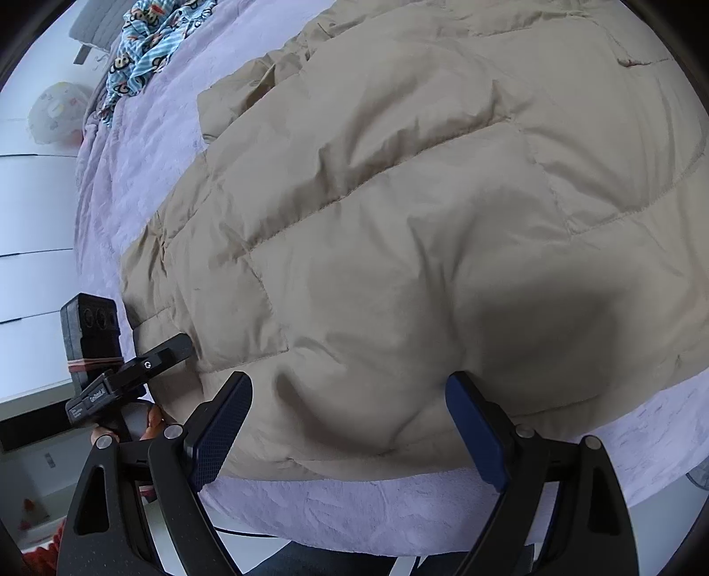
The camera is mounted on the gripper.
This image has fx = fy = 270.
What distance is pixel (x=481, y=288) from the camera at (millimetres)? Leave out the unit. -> 89
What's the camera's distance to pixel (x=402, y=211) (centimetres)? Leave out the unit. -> 9.6
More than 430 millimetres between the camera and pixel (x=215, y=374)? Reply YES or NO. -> NO
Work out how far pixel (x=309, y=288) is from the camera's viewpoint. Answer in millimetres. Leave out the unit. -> 121
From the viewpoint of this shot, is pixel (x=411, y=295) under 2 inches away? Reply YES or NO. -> NO
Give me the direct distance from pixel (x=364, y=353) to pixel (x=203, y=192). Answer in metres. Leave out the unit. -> 0.149
